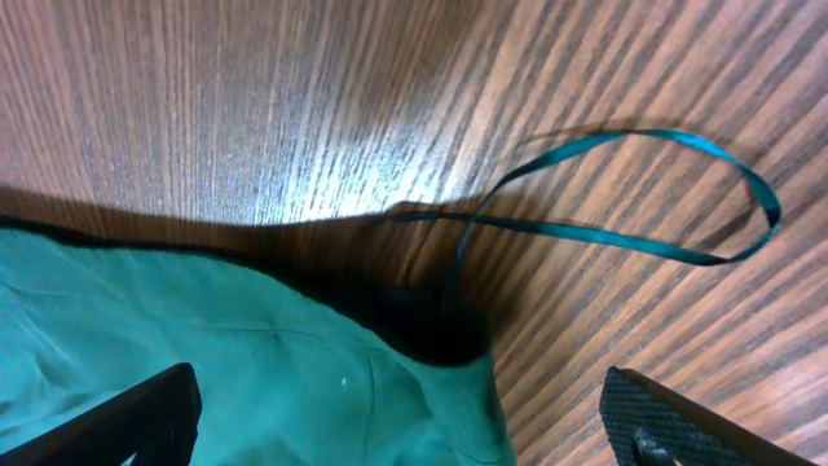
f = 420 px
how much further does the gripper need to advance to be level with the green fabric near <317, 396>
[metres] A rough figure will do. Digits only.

0.06

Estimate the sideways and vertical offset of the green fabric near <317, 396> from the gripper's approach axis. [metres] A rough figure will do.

left 0.04, then down 0.07

